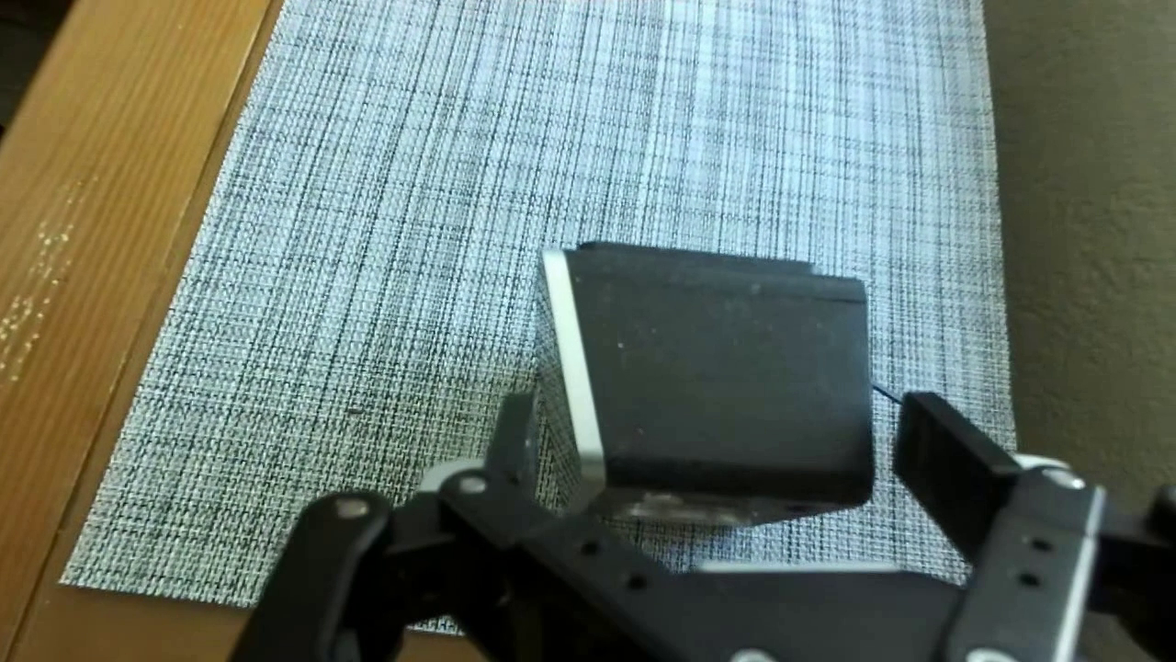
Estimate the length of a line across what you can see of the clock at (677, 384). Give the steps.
True span ≈ 7.6 cm
Opposite edges: (563, 386), (870, 382)
Apparent span = √((870 − 563)² + (386 − 382)²) = 307 px
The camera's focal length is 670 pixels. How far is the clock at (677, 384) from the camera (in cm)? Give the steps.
Distance = focal length × true span ÷ apparent span = 670 × 7.6 ÷ 307 = 16.6 cm
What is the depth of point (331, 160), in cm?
27.5
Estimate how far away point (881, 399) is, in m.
0.26
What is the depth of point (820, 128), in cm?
30.4
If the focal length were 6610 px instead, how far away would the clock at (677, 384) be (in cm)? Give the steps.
Distance = focal length × true span ÷ apparent span = 6610 × 7.6 ÷ 307 = 163.6 cm
